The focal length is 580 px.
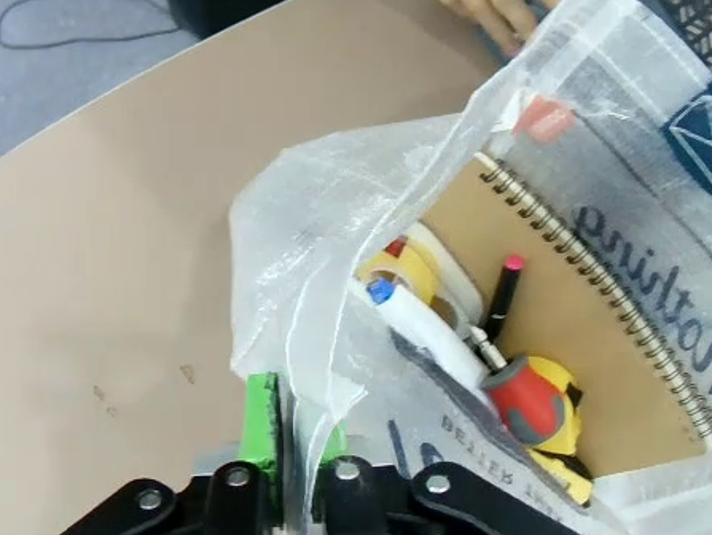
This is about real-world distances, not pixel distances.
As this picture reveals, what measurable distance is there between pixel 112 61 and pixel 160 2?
201 millimetres

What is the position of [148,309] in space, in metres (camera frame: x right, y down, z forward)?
(-0.129, 0.027, 0.344)

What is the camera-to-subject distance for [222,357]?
348 mm

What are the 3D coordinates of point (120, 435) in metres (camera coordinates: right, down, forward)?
(-0.146, 0.106, 0.329)

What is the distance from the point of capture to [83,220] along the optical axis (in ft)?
1.125

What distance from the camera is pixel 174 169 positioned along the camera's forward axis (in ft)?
1.176

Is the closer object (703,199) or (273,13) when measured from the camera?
(703,199)

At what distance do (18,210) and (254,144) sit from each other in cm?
16.5

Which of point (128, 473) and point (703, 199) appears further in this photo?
point (128, 473)

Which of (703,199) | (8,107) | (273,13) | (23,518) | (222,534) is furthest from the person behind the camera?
(8,107)

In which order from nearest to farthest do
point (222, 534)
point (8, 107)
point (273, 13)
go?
1. point (222, 534)
2. point (273, 13)
3. point (8, 107)

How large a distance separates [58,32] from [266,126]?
1.210 m

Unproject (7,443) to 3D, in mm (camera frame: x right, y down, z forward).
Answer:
(-223, 115, 313)

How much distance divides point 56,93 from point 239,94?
1098 millimetres

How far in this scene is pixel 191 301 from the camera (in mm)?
350

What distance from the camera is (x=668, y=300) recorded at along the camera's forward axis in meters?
0.268

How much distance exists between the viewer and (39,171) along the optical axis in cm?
34.1

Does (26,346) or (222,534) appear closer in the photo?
(222,534)

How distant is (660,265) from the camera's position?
25.9cm

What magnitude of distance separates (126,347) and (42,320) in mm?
60

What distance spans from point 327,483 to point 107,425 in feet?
0.899

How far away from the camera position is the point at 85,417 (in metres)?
0.326

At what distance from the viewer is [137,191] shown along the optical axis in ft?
1.155
